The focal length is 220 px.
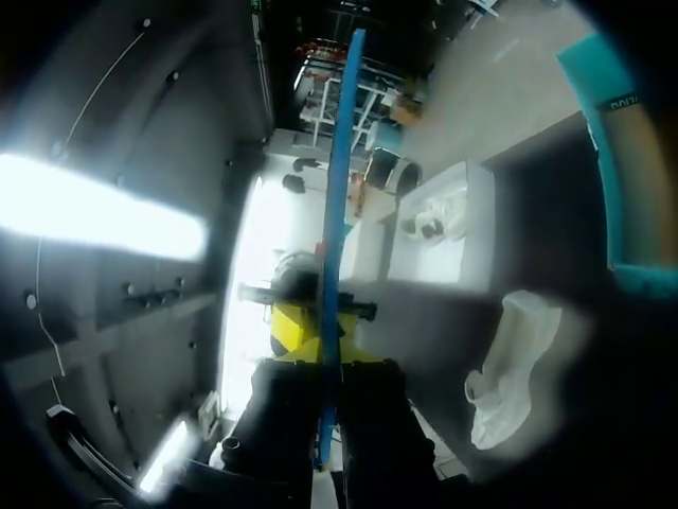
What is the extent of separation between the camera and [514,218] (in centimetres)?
34.6

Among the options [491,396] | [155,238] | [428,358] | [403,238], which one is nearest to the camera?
[491,396]

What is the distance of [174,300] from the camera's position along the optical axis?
297.4cm

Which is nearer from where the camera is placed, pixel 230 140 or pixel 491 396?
pixel 491 396

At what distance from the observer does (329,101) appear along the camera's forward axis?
3403mm

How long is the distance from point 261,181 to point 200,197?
56.51 inches

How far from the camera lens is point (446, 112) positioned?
6.114 ft

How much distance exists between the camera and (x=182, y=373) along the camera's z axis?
3612 mm

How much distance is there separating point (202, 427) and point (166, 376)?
4.318ft

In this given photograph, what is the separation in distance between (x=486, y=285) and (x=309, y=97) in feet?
14.330

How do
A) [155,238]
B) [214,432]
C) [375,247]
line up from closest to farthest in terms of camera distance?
1. [375,247]
2. [155,238]
3. [214,432]

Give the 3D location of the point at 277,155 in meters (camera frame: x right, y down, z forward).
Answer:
(-1.243, -2.266, 4.598)

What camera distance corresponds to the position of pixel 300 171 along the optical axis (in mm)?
4608

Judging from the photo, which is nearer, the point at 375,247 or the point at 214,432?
the point at 375,247

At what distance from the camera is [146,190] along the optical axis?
2083 millimetres

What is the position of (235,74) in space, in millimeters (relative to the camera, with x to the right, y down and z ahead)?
(-1584, -2974, 2522)

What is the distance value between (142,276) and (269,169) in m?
3.415

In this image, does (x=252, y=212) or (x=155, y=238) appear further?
(x=252, y=212)

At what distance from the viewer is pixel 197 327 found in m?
4.298

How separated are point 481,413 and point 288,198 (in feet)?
15.578

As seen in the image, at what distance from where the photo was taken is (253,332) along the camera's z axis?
4221 millimetres

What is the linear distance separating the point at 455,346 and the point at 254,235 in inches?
178.15

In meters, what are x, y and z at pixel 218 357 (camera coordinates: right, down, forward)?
(-2.616, 2.356, 4.314)
